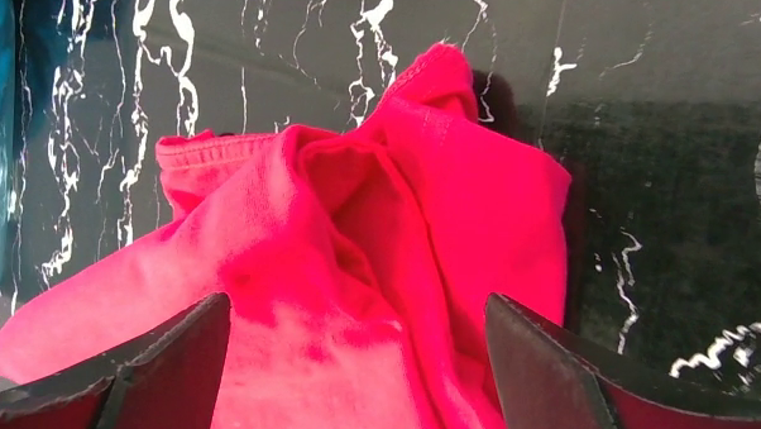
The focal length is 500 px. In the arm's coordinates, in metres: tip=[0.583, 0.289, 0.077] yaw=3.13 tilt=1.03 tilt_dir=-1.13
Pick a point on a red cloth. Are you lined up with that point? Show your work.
Red cloth: pixel (358, 247)
Where the gripper would land, going straight down: (389, 298)
Gap right in the picture ≈ -0.011 m
Gap up in the picture ≈ 0.017 m
Picture right, in the arm's axes = (cos(yaw), sin(yaw)) = (cos(3.13), sin(3.13)) = (-1.000, 0.012)
Picture up, in the arm's axes = (-sin(yaw), cos(yaw)) = (-0.012, -1.000)
Move = gap right * picture right + gap up * picture up = -0.011 * (-1.000, 0.012) + 0.017 * (-0.012, -1.000) = (0.011, -0.017) m
New position = tip + move = (0.583, 0.289) + (0.011, -0.017) = (0.594, 0.272) m
Distance to move = sqrt(0.011^2 + (-0.017)^2) = 0.02025 m
Lined up (within 0.02 m)? 0.02025 >= 0.02, so no
